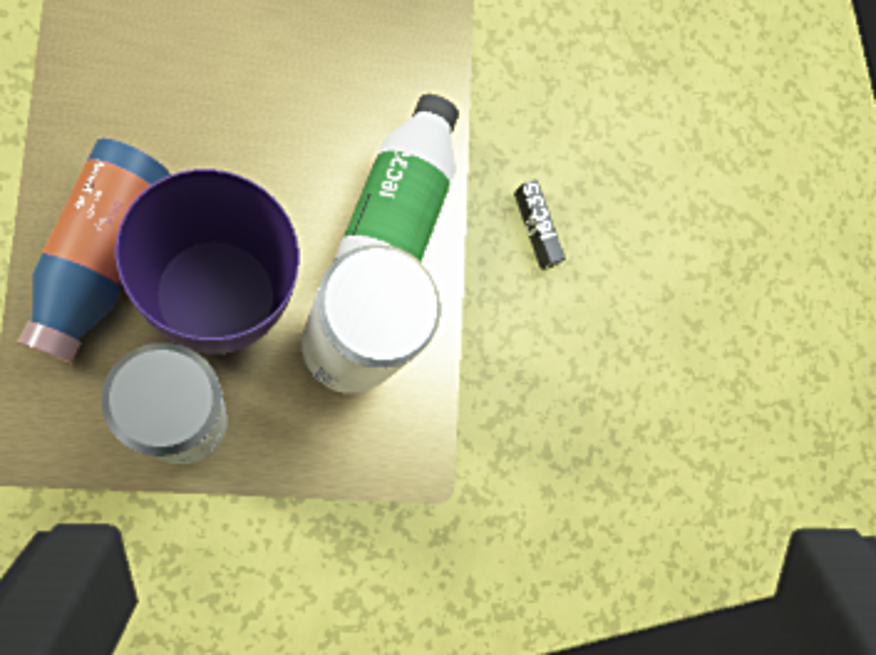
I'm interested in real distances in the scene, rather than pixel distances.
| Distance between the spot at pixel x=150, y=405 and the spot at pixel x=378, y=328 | 11.7 centimeters |
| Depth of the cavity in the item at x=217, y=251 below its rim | 9.3 centimeters |
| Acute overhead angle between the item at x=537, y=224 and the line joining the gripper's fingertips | 70 deg |
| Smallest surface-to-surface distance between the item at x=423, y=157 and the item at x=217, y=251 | 3.4 centimeters |
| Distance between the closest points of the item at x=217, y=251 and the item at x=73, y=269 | 1.0 centimeters |
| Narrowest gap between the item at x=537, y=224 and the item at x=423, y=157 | 5.1 centimeters |
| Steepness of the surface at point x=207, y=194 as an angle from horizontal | 87 deg |
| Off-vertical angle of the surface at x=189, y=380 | 89 deg |
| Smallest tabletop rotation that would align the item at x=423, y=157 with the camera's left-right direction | 70 deg |
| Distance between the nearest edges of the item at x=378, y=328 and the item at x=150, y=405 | 5.8 centimeters |
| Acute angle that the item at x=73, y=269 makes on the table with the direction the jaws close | 71 deg |
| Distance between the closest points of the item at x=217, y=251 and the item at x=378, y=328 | 1.2 centimeters |
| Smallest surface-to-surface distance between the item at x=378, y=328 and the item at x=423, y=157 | 0.8 centimeters |
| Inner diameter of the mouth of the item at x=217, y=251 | 9.0 centimeters |
